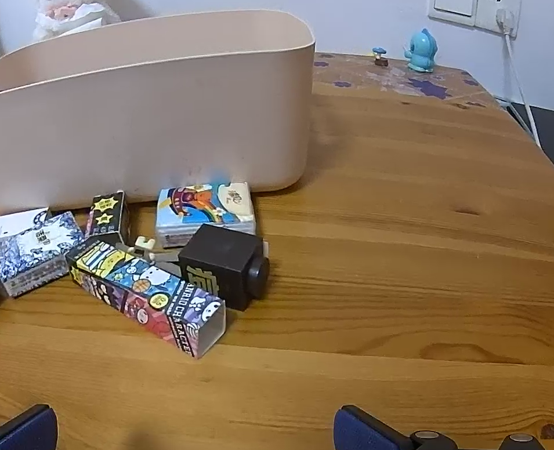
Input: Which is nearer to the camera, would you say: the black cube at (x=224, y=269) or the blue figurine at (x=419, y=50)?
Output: Pretty sure it's the black cube.
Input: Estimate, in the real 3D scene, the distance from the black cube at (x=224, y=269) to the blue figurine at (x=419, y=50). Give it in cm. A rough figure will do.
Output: It comes to 58 centimeters.
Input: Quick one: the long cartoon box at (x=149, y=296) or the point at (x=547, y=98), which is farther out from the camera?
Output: Probably the point at (x=547, y=98).
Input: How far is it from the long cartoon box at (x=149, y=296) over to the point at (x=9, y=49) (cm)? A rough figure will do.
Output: They're about 77 centimeters apart.
